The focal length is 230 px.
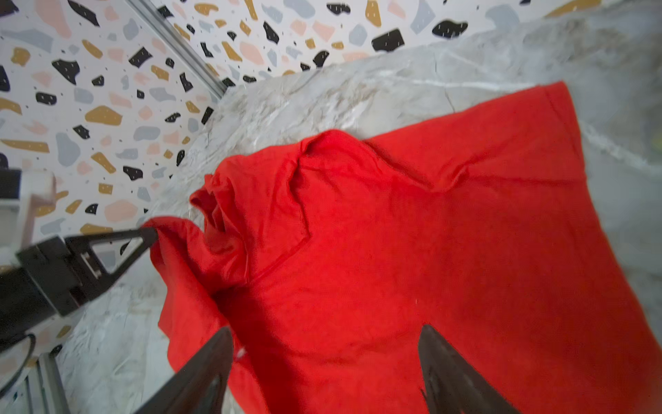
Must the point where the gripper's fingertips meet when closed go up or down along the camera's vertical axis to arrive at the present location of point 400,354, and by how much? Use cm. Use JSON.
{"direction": "down", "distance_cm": 7.1}

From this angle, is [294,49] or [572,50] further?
[294,49]

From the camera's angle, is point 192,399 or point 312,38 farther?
point 312,38

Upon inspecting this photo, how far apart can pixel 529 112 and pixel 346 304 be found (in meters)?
0.267

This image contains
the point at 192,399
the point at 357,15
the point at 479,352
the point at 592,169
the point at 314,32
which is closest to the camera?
the point at 192,399

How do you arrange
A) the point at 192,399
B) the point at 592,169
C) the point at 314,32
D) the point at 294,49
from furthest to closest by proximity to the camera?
1. the point at 294,49
2. the point at 314,32
3. the point at 592,169
4. the point at 192,399

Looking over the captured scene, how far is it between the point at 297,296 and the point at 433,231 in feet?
0.537

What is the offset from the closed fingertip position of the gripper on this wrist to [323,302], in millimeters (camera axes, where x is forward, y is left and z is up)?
(158, 2, -50)

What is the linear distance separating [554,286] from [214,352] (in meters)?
0.231

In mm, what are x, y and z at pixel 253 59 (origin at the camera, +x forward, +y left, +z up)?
(574, 179, 335)

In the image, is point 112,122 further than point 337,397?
Yes

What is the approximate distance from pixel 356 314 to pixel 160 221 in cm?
27.4

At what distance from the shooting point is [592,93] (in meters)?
0.224

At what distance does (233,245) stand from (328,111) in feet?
0.852

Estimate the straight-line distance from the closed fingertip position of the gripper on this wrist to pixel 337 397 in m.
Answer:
0.159

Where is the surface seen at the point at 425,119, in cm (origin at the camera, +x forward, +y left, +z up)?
(30.1, -13.0, 10.3)

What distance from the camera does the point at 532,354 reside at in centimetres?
16.4

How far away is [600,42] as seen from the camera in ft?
0.793

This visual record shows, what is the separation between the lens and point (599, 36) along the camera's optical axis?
245mm

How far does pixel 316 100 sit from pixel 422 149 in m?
0.241

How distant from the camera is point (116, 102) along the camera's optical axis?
0.546 metres

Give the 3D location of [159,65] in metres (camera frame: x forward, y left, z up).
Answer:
(0.603, 0.433, 0.339)

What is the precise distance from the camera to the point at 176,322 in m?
0.274

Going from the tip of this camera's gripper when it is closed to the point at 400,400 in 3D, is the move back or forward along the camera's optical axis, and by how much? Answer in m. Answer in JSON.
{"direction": "forward", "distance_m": 0.092}

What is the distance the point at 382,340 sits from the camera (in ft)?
0.691

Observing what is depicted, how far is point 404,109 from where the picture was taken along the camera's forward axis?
32.6cm

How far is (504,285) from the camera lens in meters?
0.188
